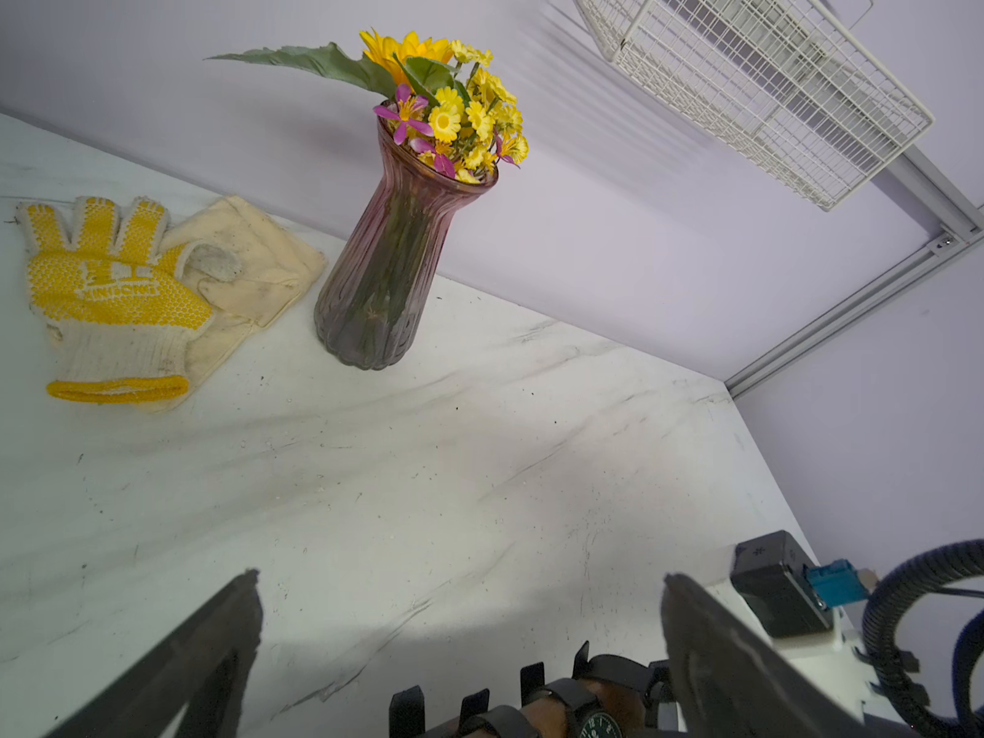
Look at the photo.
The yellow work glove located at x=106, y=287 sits 14.7 inches from the gripper's fingertips.
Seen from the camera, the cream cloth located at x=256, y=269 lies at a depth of 16.7 inches.
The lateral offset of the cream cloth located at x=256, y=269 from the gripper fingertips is 8.5 inches to the left.
